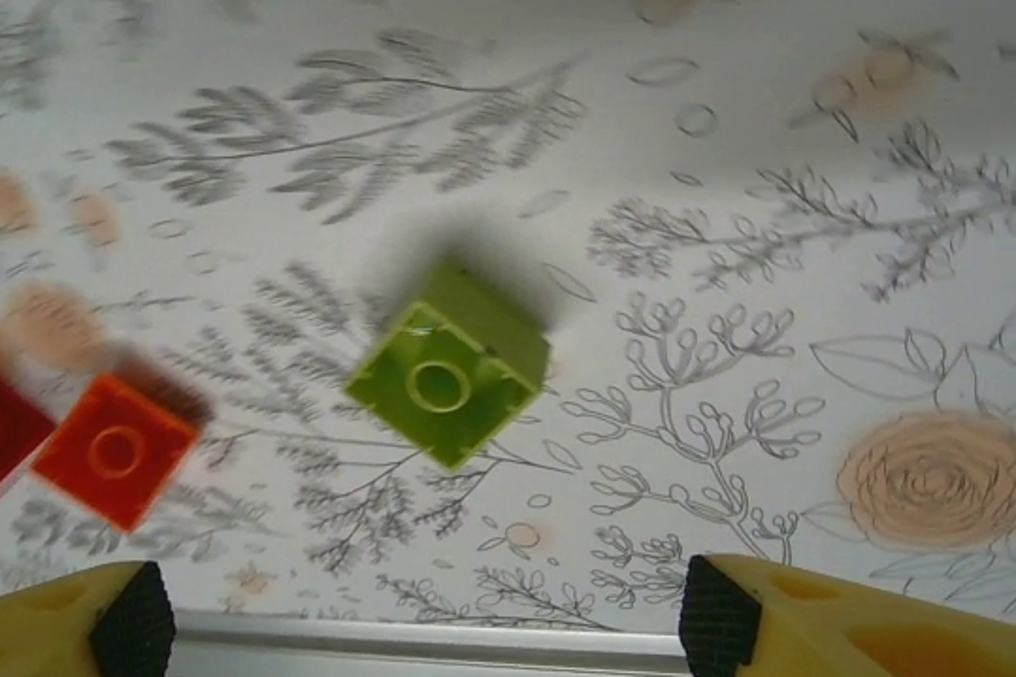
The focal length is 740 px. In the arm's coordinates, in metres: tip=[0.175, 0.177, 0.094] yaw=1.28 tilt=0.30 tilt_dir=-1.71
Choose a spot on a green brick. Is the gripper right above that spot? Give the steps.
Green brick: pixel (457, 368)
Where the gripper would land: (517, 338)
Gap right in the picture ≈ -0.012 m
Gap up in the picture ≈ -0.007 m
Picture right, in the arm's axes = (cos(yaw), sin(yaw)) = (cos(1.28), sin(1.28)) = (0.287, 0.958)
Picture up, in the arm's axes = (-sin(yaw), cos(yaw)) = (-0.958, 0.287)
Move = gap right × picture right + gap up × picture up = -0.012 × (0.287, 0.958) + (-0.007) × (-0.958, 0.287) = (0.003, -0.014) m
Goal = tip + move = (0.175, 0.177) + (0.003, -0.014) = (0.178, 0.163) m
Length of the move = √(0.003² + (-0.014)²) = 0.014 m
Lined up (within 0.02 m)? 0.014 < 0.02, so yes
